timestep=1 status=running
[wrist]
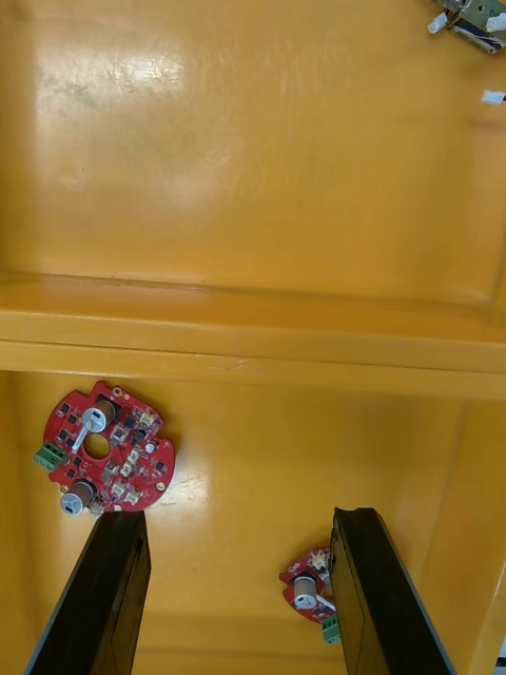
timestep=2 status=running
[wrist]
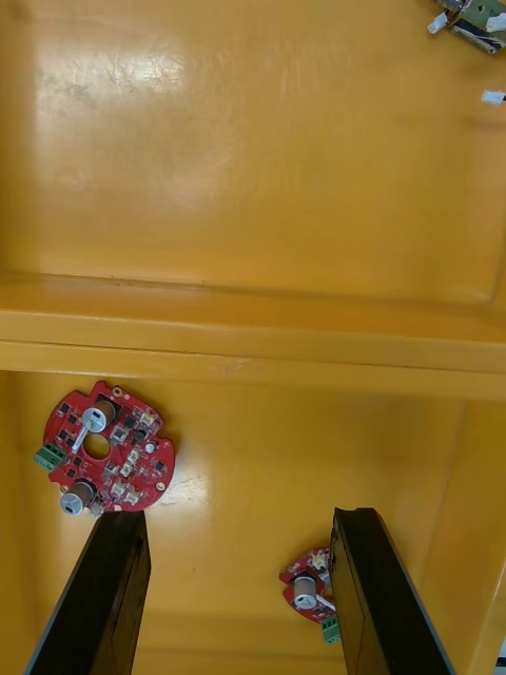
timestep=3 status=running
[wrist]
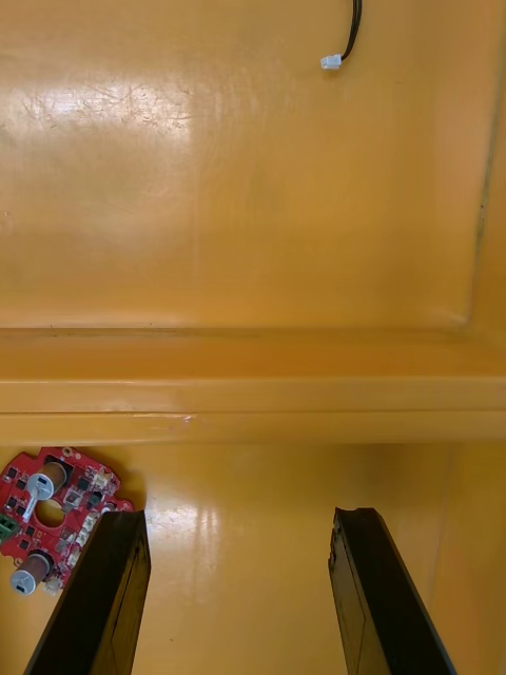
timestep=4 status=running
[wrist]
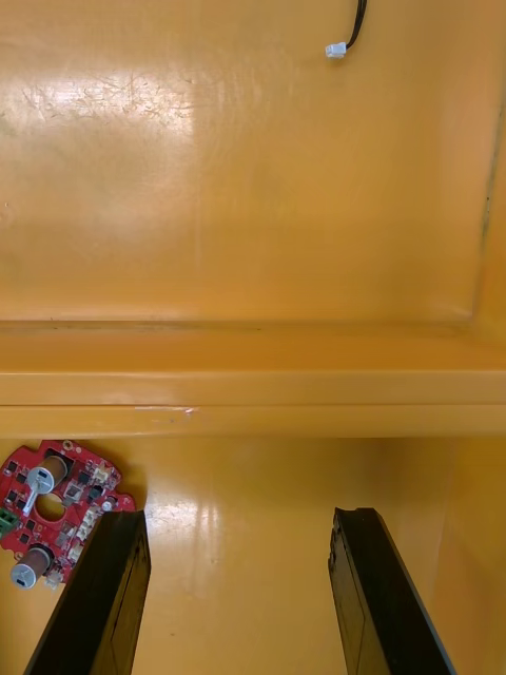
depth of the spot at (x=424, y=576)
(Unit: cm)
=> 27.2 centimeters
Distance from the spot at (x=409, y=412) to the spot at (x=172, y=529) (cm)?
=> 16.9 centimeters
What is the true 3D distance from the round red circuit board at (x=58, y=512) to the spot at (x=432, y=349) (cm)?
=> 23.0 centimeters
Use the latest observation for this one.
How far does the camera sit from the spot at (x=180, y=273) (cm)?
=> 22.0 centimeters
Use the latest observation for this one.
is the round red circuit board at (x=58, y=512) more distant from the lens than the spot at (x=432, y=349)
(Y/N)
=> Y
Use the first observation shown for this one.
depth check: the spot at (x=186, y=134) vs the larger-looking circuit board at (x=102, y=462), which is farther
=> the larger-looking circuit board at (x=102, y=462)
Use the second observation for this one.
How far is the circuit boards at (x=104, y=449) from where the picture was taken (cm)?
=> 27.6 centimeters
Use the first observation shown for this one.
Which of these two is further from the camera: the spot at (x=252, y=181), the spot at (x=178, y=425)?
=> the spot at (x=178, y=425)
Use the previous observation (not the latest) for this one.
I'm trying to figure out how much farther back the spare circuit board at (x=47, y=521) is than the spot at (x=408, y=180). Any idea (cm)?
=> 3.6 centimeters
